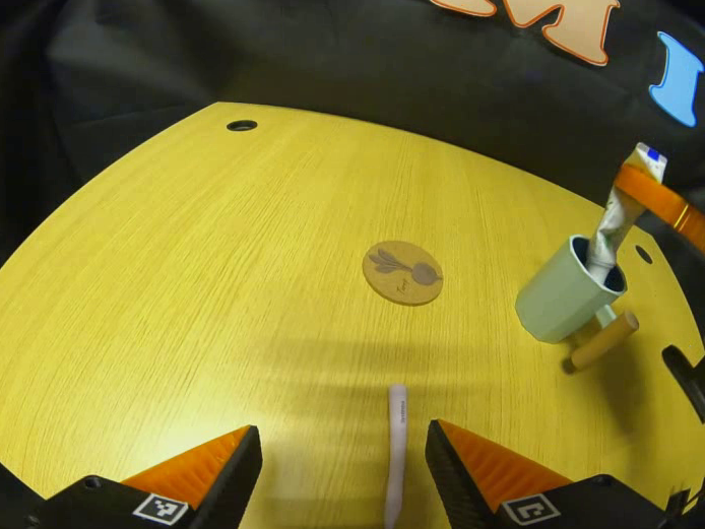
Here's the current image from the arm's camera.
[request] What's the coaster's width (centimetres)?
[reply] 7.4
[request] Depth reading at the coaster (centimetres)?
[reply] 28.1
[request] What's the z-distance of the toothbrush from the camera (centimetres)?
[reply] 16.9
